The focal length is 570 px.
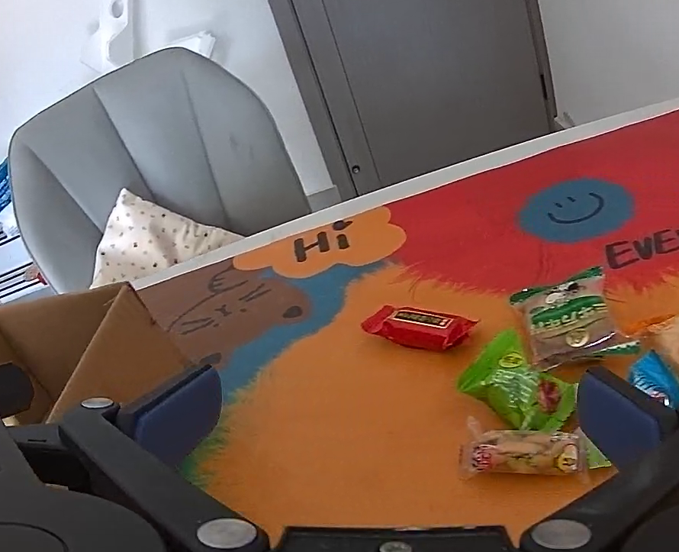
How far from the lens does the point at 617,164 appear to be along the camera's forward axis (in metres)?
0.436

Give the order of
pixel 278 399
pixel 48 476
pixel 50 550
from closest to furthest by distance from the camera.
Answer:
pixel 50 550, pixel 48 476, pixel 278 399

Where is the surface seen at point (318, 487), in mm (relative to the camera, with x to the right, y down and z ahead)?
(-13, 112, 289)

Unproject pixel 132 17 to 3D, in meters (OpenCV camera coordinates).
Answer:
(-0.665, -0.785, 1.568)

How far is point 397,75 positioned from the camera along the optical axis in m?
1.790

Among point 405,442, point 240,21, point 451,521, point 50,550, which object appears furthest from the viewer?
point 240,21

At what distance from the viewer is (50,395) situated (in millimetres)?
409

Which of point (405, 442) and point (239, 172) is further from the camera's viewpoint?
point (239, 172)

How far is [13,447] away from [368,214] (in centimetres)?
44.5

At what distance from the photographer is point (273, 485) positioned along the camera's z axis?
0.982 feet

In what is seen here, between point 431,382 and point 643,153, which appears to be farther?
point 643,153

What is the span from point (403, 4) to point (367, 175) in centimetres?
60.6

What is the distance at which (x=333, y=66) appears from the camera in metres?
1.757

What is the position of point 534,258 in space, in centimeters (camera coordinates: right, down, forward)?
(13.5, -1.1, 37.9)

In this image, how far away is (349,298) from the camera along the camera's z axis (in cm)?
41.4

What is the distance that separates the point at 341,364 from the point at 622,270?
192 mm

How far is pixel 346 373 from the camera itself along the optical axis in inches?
13.85

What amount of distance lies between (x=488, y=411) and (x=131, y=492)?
252 millimetres

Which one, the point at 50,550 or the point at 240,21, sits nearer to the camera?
the point at 50,550

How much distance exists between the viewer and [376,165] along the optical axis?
1963 millimetres

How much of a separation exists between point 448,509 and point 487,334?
0.395ft

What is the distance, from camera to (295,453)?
31.4 centimetres

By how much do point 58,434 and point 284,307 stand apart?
0.346 m
